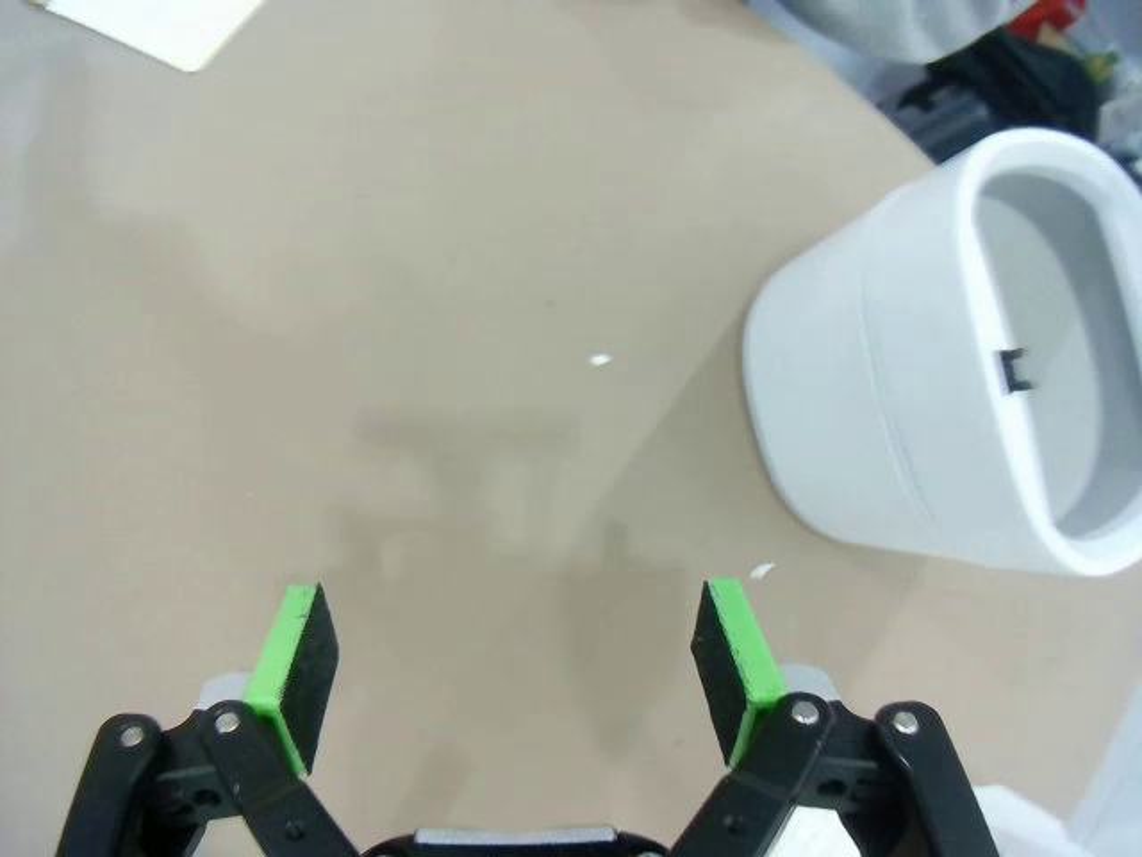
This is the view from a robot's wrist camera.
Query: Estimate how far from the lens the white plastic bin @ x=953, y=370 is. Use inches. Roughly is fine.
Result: 6 inches.
